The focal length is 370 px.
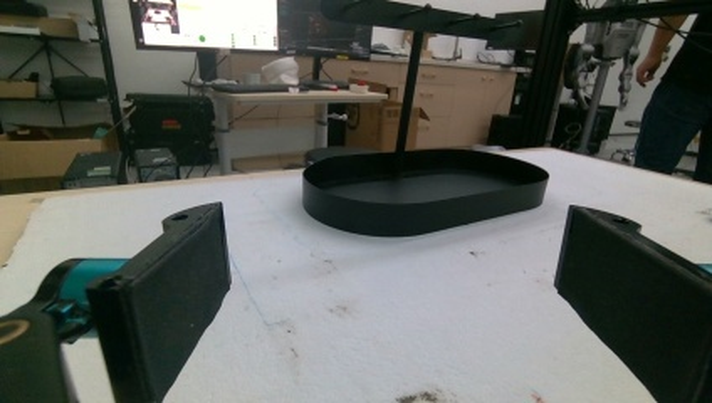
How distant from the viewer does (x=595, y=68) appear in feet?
10.635

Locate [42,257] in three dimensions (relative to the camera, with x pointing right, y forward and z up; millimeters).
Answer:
(-213, 245, -38)

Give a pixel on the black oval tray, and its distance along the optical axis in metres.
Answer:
(424, 188), 0.429 metres

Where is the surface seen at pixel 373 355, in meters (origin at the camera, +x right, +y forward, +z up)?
(0.009, 0.182, -0.077)

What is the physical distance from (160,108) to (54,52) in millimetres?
752

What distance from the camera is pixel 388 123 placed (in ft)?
7.622

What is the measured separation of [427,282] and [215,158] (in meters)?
2.659

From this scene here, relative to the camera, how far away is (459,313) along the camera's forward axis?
0.714 ft

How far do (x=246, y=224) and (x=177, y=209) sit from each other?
7.5 centimetres

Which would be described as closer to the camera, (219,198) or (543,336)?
(543,336)

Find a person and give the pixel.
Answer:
[672, 93]

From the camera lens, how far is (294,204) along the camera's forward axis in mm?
364

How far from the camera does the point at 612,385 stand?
173 mm

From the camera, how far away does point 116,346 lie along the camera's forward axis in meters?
0.056

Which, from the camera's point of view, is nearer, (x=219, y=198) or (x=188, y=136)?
(x=219, y=198)

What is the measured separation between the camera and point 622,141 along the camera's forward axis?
138.42 inches

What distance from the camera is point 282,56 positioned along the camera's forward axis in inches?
72.23

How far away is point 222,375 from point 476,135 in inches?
136.31

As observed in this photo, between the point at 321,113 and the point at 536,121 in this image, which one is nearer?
the point at 536,121
